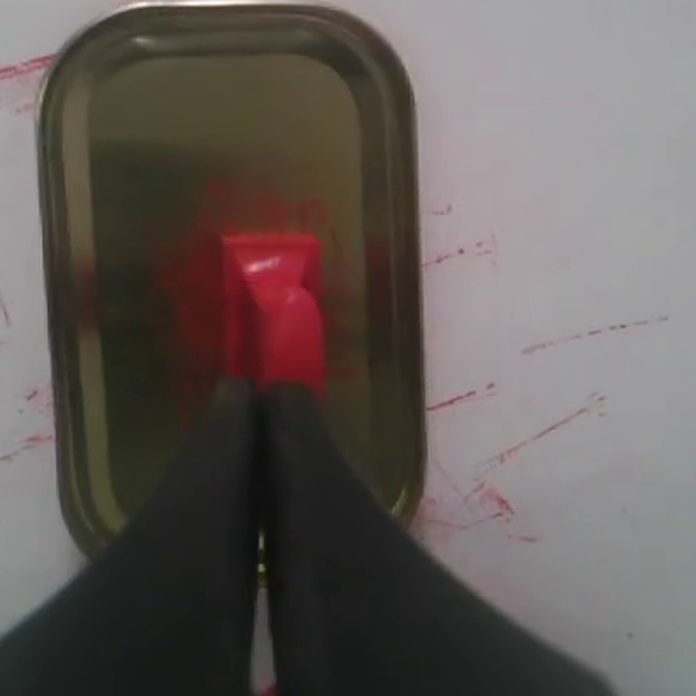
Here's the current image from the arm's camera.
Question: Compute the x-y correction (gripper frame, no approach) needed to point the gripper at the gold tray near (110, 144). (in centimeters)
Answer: Left by 3 centimeters, then up by 3 centimeters.

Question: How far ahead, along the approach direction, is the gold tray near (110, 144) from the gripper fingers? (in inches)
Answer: 4 inches.

